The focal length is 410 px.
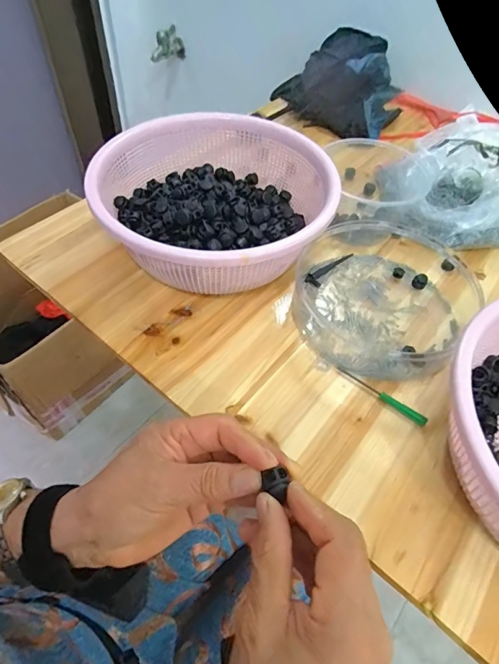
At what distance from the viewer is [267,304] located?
1.582 ft

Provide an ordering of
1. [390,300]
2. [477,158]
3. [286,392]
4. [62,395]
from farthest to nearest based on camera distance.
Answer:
[62,395]
[477,158]
[390,300]
[286,392]

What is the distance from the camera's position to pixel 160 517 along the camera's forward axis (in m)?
0.240

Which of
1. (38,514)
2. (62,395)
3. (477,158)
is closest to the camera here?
(38,514)

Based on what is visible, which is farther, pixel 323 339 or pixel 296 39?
pixel 296 39

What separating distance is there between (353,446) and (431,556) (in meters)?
0.103

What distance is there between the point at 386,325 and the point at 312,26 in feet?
3.335

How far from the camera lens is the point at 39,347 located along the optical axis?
881mm

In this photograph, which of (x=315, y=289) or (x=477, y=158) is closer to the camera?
(x=315, y=289)

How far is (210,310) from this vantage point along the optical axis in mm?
473

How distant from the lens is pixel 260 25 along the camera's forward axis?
107.5 centimetres

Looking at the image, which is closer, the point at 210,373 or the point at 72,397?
the point at 210,373

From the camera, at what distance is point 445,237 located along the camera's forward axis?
53.8 cm

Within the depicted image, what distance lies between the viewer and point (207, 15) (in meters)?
1.043

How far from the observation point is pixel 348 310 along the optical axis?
1.563 ft

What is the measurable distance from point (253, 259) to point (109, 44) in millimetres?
1150

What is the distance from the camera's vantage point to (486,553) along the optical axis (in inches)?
13.10

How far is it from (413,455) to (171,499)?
24.6 centimetres

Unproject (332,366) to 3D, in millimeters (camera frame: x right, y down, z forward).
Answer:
(88, 37, 432)

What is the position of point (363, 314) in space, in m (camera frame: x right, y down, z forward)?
(0.132, -0.020, 0.473)

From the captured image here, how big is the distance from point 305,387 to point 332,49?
67.7 cm

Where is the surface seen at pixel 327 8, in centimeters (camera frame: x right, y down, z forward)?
(20.3, -84.1, 105.7)

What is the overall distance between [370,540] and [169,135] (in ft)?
1.676
